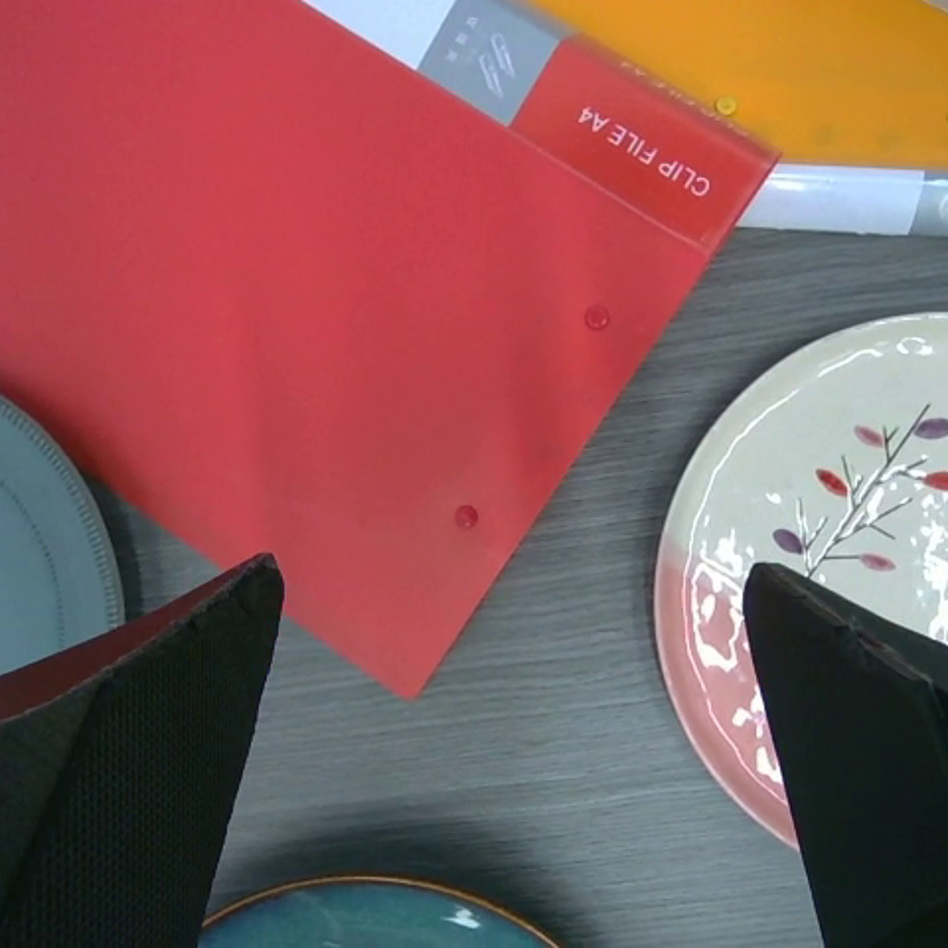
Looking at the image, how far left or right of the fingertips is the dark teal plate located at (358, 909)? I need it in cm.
Left 6.0 centimetres
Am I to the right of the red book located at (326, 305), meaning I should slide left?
Yes
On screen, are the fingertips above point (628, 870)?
Yes
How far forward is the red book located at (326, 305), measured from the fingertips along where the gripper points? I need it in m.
Approx. 0.157 metres
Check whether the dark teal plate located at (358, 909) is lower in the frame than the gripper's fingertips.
Yes
